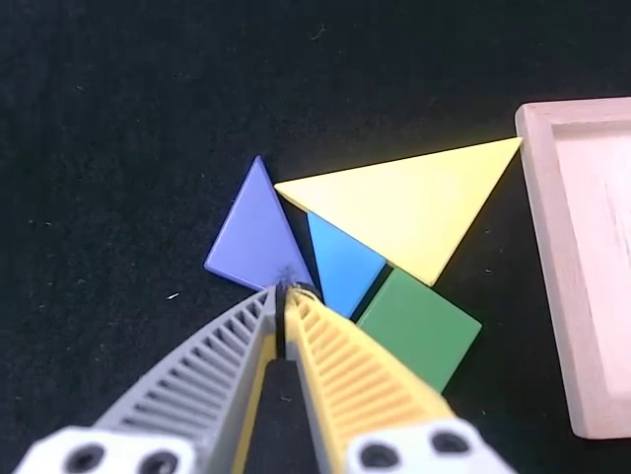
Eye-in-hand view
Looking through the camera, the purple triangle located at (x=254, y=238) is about 16.2 centimetres away.
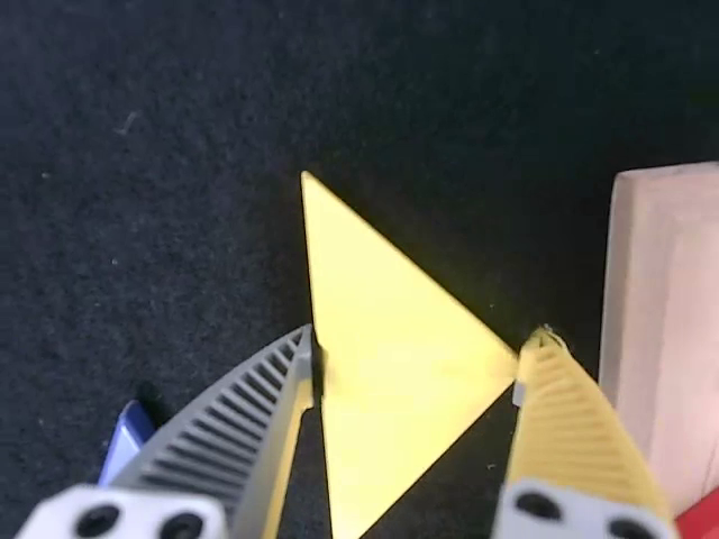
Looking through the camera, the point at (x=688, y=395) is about 11.1 centimetres away.
